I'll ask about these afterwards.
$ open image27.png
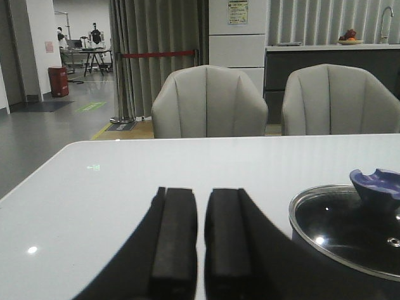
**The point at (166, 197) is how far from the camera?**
approx. 10.6 centimeters

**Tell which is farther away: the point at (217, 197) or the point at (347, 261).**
the point at (347, 261)

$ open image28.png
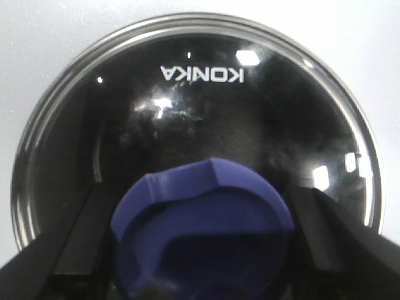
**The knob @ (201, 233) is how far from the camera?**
approx. 9.1 centimeters

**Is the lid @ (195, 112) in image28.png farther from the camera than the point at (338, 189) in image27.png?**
no

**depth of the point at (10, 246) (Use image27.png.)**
approx. 43.6 centimeters

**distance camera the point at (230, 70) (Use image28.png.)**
approx. 13.4 centimeters

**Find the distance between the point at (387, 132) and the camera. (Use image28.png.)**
approx. 23.0 centimeters

